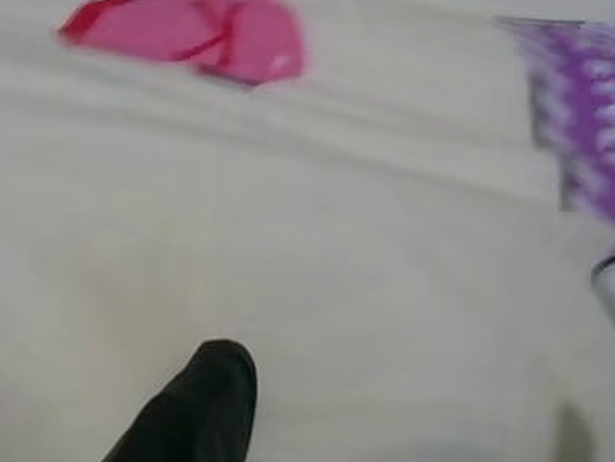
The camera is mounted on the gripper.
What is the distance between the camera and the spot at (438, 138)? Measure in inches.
7 in
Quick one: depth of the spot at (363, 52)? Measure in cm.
21 cm
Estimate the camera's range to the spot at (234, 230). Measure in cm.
16 cm
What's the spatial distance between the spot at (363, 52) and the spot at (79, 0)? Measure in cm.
9 cm
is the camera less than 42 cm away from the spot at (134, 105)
yep
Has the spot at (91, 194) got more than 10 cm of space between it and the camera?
yep
